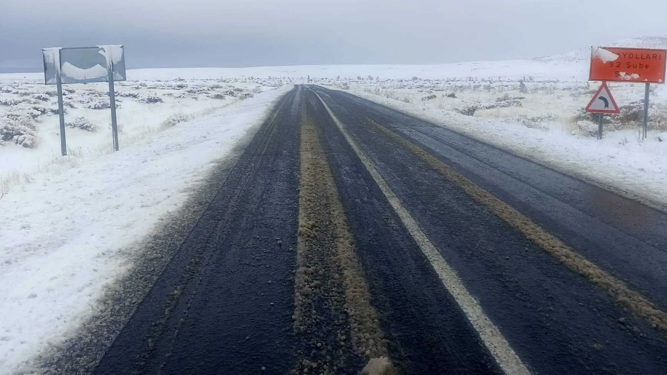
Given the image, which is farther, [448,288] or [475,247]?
[475,247]

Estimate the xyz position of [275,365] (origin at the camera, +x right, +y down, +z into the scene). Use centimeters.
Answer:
(-36, 111, 296)

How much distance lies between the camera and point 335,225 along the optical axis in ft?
18.2

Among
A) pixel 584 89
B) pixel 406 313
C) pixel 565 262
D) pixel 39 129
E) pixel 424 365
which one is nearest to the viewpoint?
pixel 424 365

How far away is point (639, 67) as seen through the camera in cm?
1285

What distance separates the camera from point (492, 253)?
15.4 feet

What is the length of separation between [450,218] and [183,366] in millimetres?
3801

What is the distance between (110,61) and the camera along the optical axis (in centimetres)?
1234

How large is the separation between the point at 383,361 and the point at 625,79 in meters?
13.1

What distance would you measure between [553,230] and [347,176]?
11.8 feet

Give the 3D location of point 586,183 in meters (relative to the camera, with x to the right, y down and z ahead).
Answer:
(4.20, -0.06, 7.81)

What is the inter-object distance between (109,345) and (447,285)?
2580 mm

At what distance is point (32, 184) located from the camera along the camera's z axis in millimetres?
8633

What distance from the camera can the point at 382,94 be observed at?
139 feet

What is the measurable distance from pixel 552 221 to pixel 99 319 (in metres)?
4.94

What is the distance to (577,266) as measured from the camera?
4.34 meters

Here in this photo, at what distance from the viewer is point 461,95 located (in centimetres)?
3917

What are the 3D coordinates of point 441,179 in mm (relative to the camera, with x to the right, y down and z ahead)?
(1809, -127, 7923)

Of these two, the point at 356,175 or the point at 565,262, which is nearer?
the point at 565,262

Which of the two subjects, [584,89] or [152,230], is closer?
[152,230]

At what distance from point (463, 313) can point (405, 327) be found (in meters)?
0.48

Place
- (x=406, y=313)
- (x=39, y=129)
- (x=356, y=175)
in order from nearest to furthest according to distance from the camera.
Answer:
(x=406, y=313), (x=356, y=175), (x=39, y=129)

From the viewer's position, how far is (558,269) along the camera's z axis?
14.1ft
